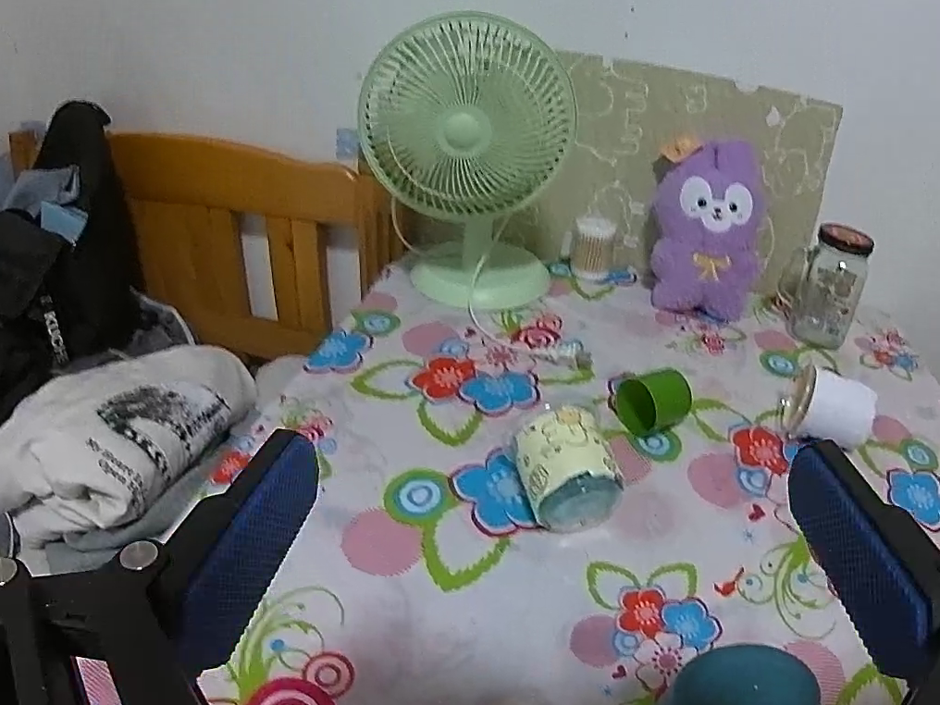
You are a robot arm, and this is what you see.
Where would the purple plush toy at (x=710, y=228) land, top or bottom, once the image is given a quarter-turn clockwise? bottom
A person facing toward the camera: which side of the white cup at (x=831, y=405) is the green cup at (x=654, y=402) on for them, left or right? right
Drawing a vertical line through the green fan at (x=464, y=173), how many of the white cup at (x=831, y=405) and the green fan at (x=464, y=173) lie strictly to its left in the picture: one or none? none
Shifting my gaze from the green fan at (x=464, y=173) to the purple plush toy at (x=710, y=228) in this shot, do my eyes move left or right? right
